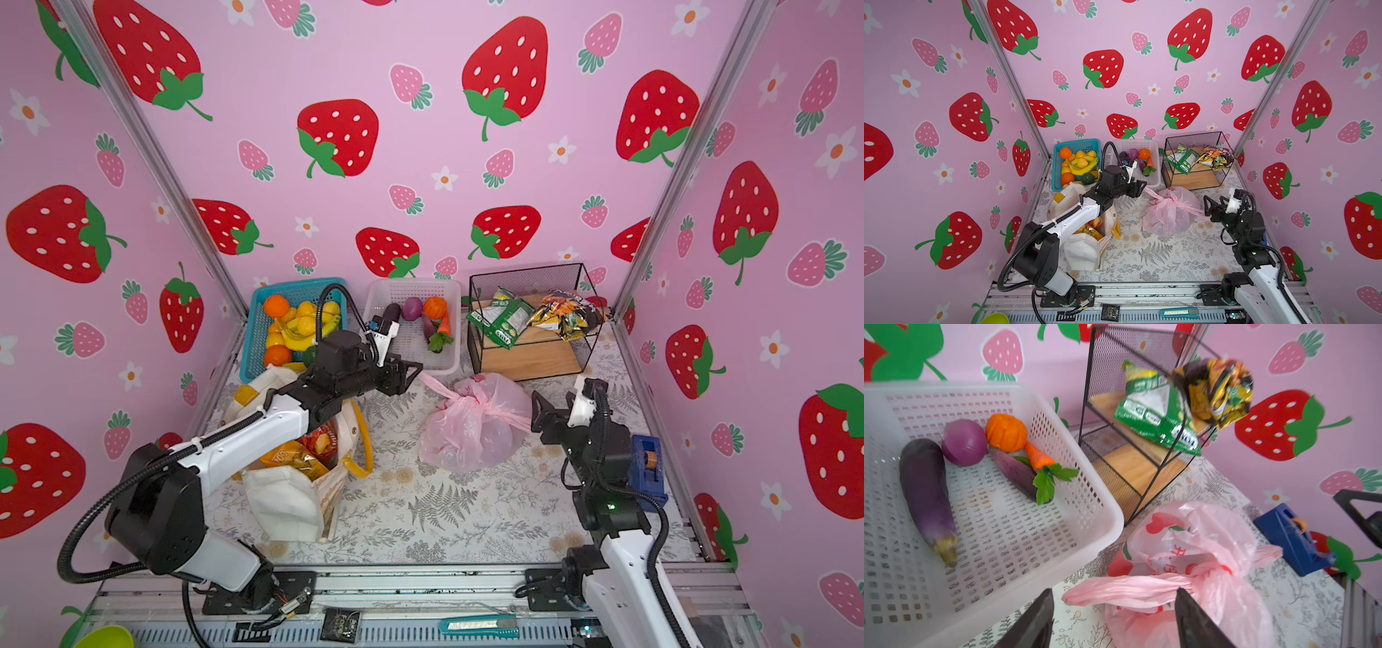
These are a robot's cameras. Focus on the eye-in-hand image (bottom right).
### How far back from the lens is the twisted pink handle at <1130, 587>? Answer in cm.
17.3 centimeters

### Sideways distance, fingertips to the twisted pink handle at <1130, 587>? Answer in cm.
right 1.6 centimeters

